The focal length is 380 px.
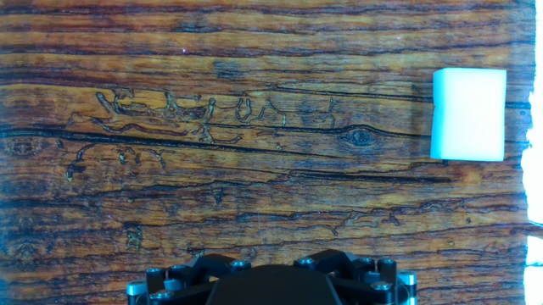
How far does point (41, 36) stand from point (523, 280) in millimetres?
630

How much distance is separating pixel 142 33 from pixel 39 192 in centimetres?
21.9

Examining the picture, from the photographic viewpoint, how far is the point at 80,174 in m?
0.445

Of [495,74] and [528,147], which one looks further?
[528,147]

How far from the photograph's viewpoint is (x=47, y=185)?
17.49 inches

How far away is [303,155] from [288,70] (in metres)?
0.100

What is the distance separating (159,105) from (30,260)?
0.234 meters

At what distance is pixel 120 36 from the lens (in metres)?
0.441

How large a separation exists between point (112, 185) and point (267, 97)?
20.7 centimetres

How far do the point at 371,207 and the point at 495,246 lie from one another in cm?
15.4

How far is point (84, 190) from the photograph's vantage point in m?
0.445

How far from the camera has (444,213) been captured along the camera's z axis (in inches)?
17.73

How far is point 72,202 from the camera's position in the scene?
0.445 meters

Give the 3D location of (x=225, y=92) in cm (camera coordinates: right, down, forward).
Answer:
(-5.8, -7.6, 44.4)

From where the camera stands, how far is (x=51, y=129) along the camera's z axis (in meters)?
0.442

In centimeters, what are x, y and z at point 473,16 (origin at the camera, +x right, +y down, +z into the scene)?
(23.1, -16.5, 44.6)

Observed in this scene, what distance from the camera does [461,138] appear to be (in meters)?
0.420

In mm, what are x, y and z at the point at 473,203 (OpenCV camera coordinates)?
(233, 53, 450)

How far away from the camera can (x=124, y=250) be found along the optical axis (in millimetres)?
447

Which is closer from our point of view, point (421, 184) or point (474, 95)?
point (474, 95)
